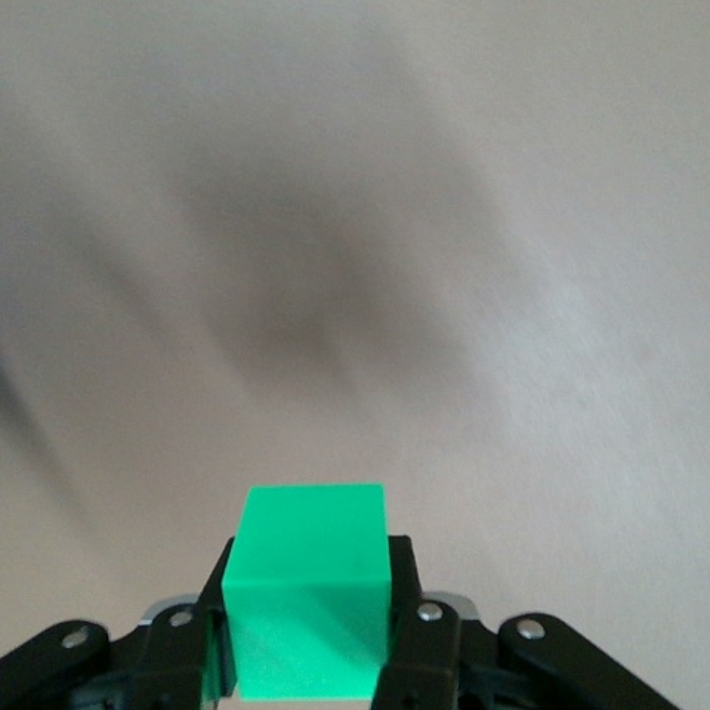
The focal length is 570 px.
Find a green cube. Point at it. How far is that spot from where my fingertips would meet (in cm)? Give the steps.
Where the fingertips would meet: pixel (319, 565), depth ≈ 16.4 cm
Green cube: pixel (311, 590), depth ≈ 11.2 cm
Forward = object depth − fingertip depth = 11.2 − 16.4 = -5.2 cm
Right of the fingertips ≈ 0.2 cm
Down from the fingertips ≈ -1.4 cm
Straight-line distance = √(forward² + right² + down²) = √((-5.2)² + 0.2² + (-1.4)²) = 5.4 cm
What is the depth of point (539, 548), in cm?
26.2
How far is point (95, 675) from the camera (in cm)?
10.5
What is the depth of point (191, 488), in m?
0.28
